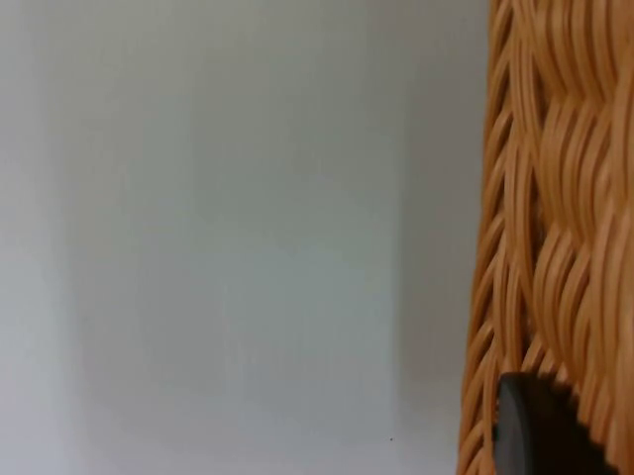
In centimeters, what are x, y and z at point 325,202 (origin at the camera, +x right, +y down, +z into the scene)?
(0.2, -1.9, 24.7)

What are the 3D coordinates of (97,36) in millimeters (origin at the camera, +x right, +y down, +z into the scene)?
(-72, -69, 199)

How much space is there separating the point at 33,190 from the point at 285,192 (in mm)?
89

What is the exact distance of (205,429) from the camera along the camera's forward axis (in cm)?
24.4

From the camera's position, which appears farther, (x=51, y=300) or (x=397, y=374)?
(x=397, y=374)

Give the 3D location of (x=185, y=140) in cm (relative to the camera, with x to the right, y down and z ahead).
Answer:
(-4.8, -3.9, 21.7)

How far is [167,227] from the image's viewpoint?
220 millimetres

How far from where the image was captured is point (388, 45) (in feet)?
0.802

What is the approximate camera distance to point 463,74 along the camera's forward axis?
10.35 inches

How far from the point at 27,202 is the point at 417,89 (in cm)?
15.6

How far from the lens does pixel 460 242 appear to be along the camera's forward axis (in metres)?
0.281

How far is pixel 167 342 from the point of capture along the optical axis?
22.9 cm

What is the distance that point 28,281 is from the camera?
0.204 m

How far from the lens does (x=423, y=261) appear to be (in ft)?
0.900

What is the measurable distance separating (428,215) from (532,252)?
0.454 ft

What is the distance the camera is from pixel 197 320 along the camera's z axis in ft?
0.763

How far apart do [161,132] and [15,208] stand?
0.053 metres

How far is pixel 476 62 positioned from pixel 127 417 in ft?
0.666

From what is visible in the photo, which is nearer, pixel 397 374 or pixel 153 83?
pixel 153 83

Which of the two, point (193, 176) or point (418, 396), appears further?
point (418, 396)

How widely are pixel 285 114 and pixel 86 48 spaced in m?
0.072
